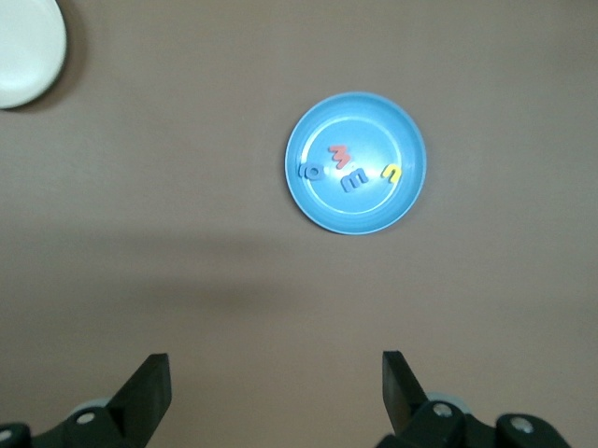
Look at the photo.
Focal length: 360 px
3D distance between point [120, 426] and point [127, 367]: 50 centimeters.
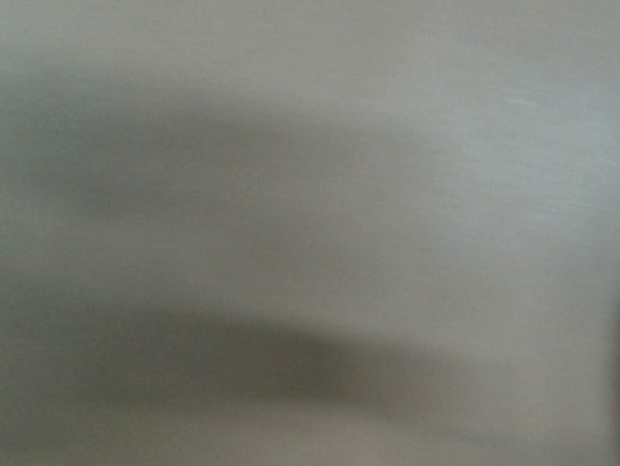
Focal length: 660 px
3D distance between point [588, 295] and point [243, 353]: 13 centimeters.
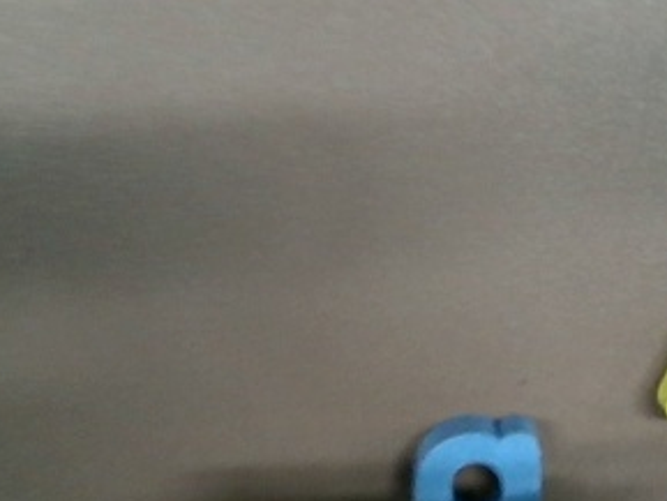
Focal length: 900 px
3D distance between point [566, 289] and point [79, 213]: 9 centimeters.
